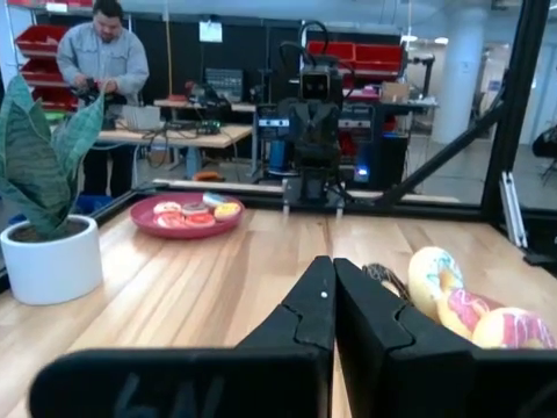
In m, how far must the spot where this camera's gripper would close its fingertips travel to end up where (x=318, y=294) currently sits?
0.030

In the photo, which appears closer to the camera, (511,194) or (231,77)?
(511,194)

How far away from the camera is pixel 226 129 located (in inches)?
95.99

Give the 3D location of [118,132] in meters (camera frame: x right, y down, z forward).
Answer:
(-0.943, -0.450, 2.280)

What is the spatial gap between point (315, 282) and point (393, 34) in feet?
15.191

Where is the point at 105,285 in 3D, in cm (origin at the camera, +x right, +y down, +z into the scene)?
(-21.7, 9.6, 48.1)

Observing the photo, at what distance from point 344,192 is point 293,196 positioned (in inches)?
4.65

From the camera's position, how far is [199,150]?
2571 mm

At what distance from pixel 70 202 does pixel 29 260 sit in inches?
2.94

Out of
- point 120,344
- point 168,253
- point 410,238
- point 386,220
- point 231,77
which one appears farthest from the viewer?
point 231,77

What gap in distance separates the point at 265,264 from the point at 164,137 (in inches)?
70.72

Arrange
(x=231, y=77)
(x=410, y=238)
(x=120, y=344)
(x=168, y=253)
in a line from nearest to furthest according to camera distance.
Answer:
(x=120, y=344) < (x=168, y=253) < (x=410, y=238) < (x=231, y=77)

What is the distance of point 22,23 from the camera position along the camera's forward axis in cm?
457.7

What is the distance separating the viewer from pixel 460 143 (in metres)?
0.707

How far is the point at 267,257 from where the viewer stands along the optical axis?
56.8 cm

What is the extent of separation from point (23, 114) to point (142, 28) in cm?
438.6

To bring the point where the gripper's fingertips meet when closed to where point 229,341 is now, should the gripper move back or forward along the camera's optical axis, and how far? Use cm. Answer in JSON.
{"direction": "forward", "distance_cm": 27.3}

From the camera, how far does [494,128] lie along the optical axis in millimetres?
723

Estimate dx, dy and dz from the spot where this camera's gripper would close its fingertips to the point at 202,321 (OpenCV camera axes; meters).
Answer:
(-0.098, 0.102, 0.304)

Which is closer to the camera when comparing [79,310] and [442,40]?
[79,310]

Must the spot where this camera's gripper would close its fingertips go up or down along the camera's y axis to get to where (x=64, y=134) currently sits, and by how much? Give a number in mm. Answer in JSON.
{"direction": "up", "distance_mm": 108}

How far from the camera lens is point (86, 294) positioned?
45.9cm

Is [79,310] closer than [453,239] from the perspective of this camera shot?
Yes

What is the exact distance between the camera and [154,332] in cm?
39.2

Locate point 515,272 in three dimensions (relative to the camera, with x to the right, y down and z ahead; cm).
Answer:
(35.4, 9.4, 53.7)

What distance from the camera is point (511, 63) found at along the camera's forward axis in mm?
663

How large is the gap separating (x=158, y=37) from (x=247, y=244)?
164.98 inches
